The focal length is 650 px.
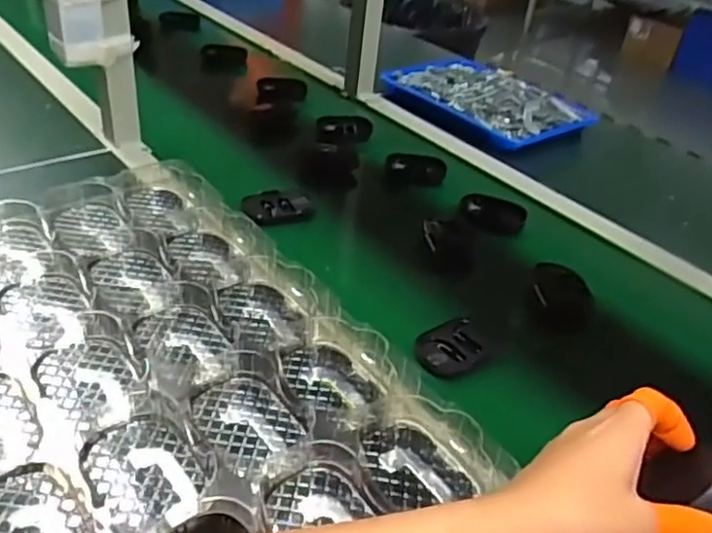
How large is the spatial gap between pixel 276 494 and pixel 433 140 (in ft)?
2.732

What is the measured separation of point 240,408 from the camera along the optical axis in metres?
0.459

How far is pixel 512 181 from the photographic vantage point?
104.8 cm

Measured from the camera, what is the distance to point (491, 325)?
722 millimetres

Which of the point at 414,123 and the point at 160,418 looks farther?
the point at 414,123

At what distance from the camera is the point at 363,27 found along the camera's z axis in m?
1.099

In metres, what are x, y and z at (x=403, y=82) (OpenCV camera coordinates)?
(0.085, -0.331, 1.162)

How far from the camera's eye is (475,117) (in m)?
1.088

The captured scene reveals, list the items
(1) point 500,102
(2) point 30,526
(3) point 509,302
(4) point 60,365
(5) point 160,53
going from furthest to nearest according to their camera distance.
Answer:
1. (5) point 160,53
2. (1) point 500,102
3. (3) point 509,302
4. (4) point 60,365
5. (2) point 30,526

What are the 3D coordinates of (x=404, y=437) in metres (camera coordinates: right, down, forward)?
(0.034, 0.119, 0.451)

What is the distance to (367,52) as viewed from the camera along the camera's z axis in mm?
1117

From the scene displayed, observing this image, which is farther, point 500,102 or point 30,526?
point 500,102

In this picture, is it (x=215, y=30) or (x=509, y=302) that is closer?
(x=509, y=302)

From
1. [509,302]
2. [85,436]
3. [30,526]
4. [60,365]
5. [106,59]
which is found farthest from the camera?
[106,59]

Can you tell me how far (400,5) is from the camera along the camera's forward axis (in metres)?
2.547

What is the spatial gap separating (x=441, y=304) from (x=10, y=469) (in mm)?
472

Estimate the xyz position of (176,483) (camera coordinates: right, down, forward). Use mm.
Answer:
(-113, 137, 407)

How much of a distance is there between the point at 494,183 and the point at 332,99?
34.3cm

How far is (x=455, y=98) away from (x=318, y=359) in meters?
0.735

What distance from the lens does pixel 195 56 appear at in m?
1.310

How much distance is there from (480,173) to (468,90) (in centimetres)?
15.1

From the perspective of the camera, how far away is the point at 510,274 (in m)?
0.750

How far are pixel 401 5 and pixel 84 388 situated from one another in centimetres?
239.0
